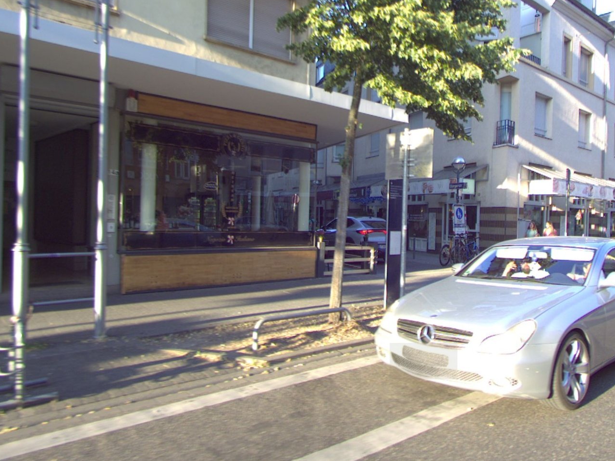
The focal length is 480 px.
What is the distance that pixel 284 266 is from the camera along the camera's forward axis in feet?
36.2

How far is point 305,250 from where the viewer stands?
11.4 m

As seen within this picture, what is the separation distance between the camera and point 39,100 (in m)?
8.04

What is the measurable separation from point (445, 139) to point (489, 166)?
3010 millimetres

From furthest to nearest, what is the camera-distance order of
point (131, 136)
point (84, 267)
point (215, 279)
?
point (84, 267) > point (215, 279) > point (131, 136)

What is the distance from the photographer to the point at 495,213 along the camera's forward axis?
17.6 metres

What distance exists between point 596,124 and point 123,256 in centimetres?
2153

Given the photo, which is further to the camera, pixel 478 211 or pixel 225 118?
pixel 478 211

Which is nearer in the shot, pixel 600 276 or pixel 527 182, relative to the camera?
pixel 600 276

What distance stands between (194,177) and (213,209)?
1.52 metres

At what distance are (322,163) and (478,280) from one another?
94.1ft

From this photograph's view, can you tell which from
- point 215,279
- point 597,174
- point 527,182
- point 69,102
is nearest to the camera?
point 69,102

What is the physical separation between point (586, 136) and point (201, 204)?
17.7 m

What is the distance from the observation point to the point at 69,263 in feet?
36.6

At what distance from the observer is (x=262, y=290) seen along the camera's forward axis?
9573mm

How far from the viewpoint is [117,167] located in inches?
350

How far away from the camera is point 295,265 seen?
11.2 metres

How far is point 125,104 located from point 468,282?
6919 millimetres

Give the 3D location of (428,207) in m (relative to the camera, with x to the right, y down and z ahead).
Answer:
(5.69, -1.06, 22.20)

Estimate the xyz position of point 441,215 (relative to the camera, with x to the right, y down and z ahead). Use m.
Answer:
(5.91, -0.63, 20.78)

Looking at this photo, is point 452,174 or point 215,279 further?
point 452,174

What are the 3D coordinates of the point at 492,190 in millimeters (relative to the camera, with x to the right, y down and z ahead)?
(7039, -1451, 17792)

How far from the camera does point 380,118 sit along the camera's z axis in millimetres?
10959
